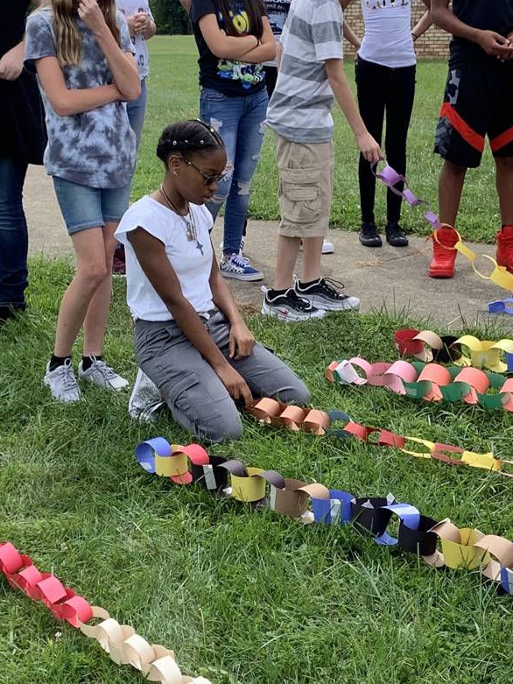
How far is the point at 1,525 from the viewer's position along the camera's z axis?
3.88m

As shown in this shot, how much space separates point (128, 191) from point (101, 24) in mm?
726

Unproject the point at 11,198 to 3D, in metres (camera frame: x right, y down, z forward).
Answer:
(-1.23, -0.73, 5.76)

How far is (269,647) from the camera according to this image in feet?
10.1

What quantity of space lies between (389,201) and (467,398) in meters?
3.32

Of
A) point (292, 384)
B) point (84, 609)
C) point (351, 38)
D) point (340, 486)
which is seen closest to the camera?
point (84, 609)

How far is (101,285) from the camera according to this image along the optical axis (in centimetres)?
499

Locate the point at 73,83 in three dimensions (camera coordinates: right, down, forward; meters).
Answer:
(-0.81, -1.14, 5.05)

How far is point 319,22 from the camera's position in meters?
5.66

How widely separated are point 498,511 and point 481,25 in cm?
353

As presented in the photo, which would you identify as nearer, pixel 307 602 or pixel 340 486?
pixel 307 602

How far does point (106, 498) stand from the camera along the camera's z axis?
13.3 ft

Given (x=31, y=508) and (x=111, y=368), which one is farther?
(x=111, y=368)

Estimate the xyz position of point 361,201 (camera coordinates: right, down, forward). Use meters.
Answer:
(0.74, -0.99, 8.02)

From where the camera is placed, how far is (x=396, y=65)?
24.1ft

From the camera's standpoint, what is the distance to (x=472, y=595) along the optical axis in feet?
10.7

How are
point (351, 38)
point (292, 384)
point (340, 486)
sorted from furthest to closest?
1. point (351, 38)
2. point (292, 384)
3. point (340, 486)

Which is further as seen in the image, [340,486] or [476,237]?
[476,237]

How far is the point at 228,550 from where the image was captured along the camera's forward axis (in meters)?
3.62

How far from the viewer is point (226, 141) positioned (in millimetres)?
6515

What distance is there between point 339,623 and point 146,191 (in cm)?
706

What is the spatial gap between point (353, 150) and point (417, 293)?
4.07m

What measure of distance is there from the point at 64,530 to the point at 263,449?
0.82 meters
